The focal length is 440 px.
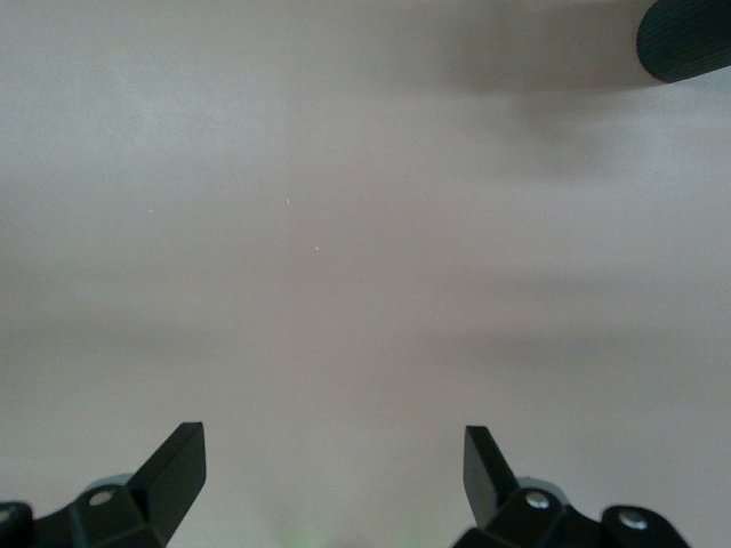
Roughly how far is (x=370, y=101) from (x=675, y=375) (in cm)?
53.8

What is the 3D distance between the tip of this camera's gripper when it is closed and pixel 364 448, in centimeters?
48.9

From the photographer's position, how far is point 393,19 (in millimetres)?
501

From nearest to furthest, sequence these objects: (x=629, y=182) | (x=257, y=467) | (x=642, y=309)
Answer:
1. (x=629, y=182)
2. (x=642, y=309)
3. (x=257, y=467)

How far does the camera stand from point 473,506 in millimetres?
136

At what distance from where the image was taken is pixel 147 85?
0.52 meters

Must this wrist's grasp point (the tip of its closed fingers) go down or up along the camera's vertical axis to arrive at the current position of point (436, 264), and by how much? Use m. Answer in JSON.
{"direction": "up", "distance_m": 0.074}

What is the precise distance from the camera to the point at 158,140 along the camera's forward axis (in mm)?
531

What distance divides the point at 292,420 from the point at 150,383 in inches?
7.91

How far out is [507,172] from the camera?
536 millimetres

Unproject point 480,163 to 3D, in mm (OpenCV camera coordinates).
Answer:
(135, -136, 534)

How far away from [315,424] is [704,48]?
1.997 ft

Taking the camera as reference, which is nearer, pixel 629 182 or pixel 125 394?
pixel 629 182

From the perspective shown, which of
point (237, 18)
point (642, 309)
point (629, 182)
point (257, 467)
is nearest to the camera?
point (237, 18)

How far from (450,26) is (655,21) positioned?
0.707ft

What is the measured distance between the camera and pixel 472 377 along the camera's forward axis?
0.59m

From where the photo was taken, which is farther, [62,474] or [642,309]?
[62,474]

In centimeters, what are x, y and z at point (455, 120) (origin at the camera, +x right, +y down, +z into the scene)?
(10.3, -18.5, 52.4)

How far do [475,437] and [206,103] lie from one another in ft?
1.68

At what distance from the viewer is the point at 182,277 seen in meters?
0.57

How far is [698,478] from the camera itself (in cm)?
62.3

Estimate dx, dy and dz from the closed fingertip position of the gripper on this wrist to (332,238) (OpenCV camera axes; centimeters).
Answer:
(-3.4, -10.7, 39.1)

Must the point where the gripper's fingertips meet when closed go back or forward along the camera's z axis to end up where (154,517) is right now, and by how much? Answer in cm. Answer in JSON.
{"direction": "back", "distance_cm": 4.7}

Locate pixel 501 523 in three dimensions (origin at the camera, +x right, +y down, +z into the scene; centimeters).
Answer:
(3.0, 5.5, 9.8)

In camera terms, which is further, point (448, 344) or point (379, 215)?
point (448, 344)

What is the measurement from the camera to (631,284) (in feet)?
1.85

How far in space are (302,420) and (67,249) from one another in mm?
378
